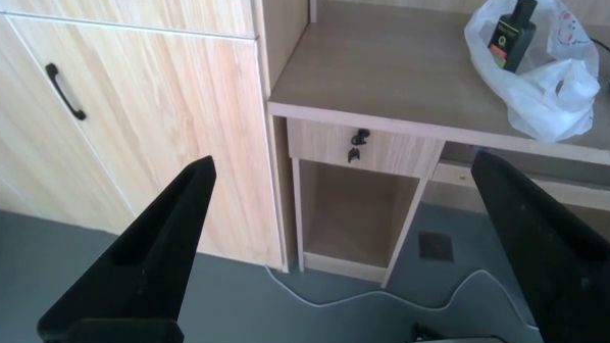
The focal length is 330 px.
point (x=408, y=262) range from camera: 103.8 centimetres
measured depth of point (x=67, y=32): 53.5 centimetres
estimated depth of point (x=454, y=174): 59.6 centimetres
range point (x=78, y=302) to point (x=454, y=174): 61.1 centimetres
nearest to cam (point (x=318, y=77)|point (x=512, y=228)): point (x=512, y=228)
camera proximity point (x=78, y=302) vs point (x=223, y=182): point (x=78, y=302)
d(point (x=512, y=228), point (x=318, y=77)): 53.0 centimetres
